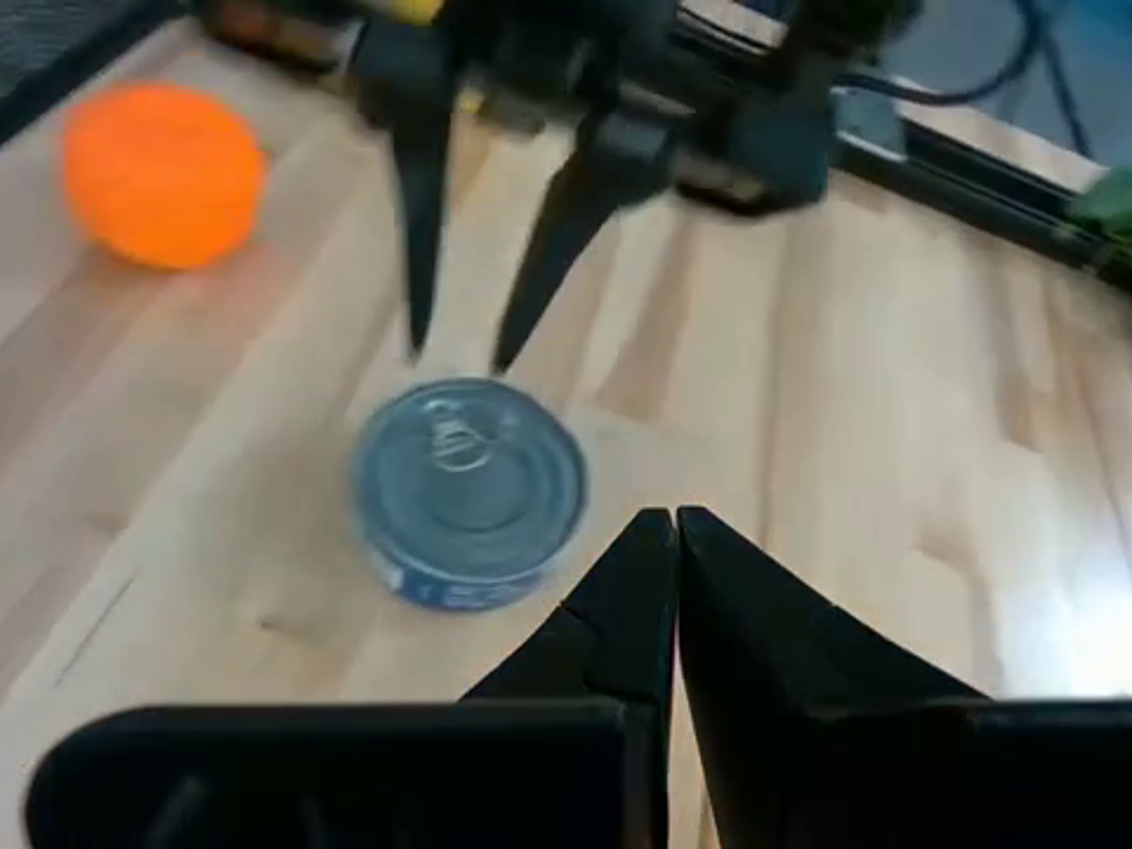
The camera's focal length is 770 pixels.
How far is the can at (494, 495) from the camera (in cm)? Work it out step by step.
Physical span ≈ 7.8 cm
Opposite edges: (354, 495), (586, 495)
Span in the image = 586 - 354 = 232 px
Depth = focal length × physical span / span in the image = 770 × 7.8 / 232 = 25.9 cm
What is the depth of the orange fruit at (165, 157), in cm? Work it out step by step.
Physical span ≈ 7.4 cm
Opposite edges: (165, 83), (165, 267)
Span in the image = 267 - 83 = 184 px
Depth = focal length × physical span / span in the image = 770 × 7.4 / 184 = 31.0 cm
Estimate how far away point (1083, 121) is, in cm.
298.7
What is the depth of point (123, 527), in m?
0.262
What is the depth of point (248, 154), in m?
0.313
